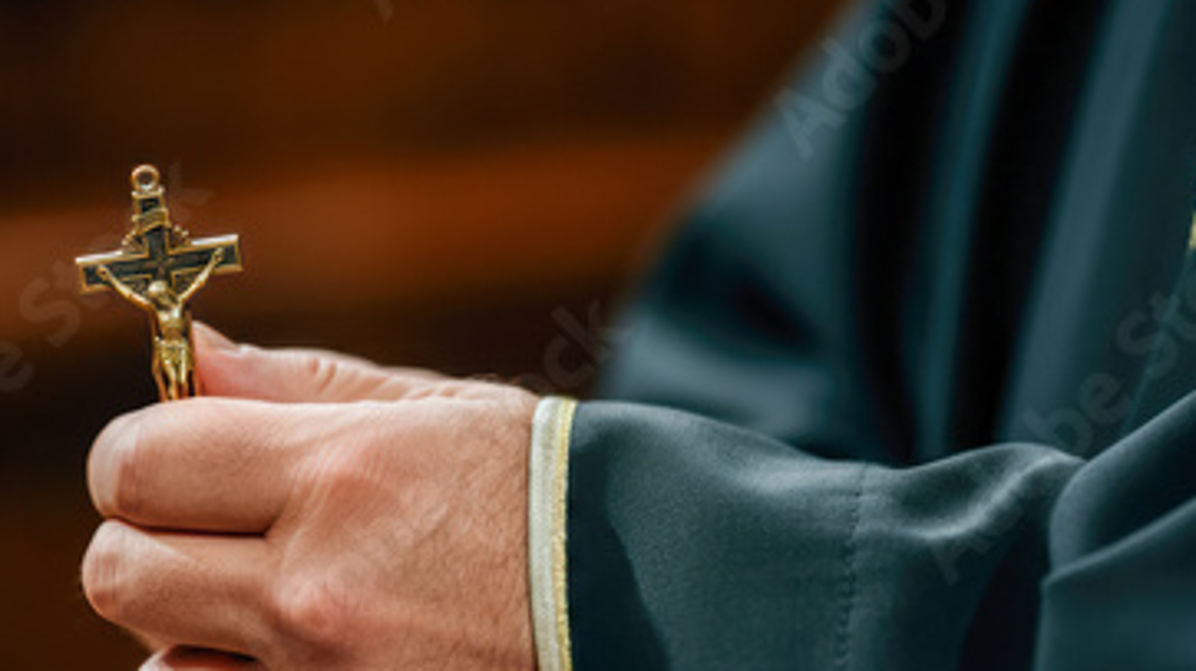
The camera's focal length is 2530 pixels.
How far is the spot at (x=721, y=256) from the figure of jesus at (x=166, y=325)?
Roughly 0.220 meters.
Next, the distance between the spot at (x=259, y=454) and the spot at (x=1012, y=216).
Roughly 0.212 meters.
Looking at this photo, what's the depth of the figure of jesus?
Roughly 0.468 meters.
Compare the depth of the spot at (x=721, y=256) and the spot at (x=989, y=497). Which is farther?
The spot at (x=721, y=256).
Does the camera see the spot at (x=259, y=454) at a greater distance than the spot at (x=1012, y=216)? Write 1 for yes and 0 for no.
0
